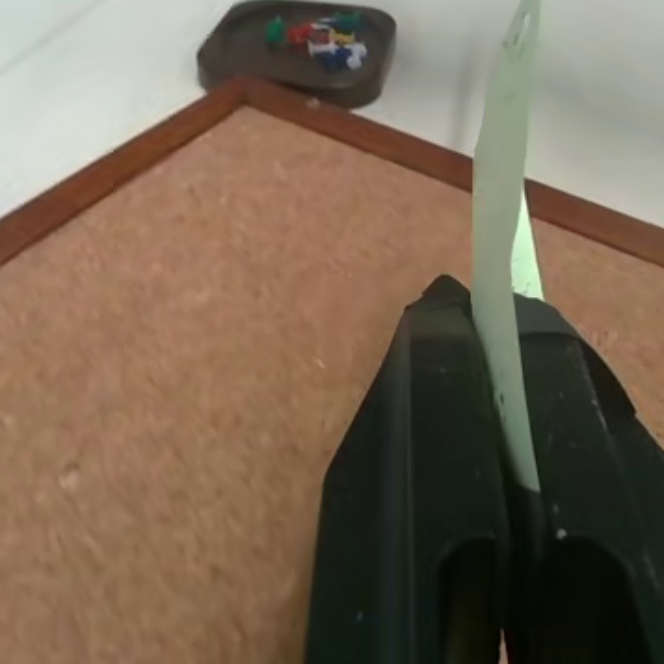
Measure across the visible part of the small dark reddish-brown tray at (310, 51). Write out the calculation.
Actual size ≈ 9.2 cm
Edges: (207, 37), (391, 62)
Size in pixels = √((391 − 207)² + (62 − 37)²) = 186 px
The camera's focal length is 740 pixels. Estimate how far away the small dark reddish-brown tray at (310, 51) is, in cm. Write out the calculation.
Depth = focal length × actual size ÷ size in pixels = 740 × 9.2 ÷ 186 = 36.6 cm
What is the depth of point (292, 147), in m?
0.292
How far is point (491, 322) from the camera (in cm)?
7.8
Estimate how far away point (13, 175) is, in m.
0.282
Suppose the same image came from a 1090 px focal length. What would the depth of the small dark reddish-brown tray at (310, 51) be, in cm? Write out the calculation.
Depth = focal length × actual size ÷ size in pixels = 1090 × 9.2 ÷ 186 = 53.9 cm
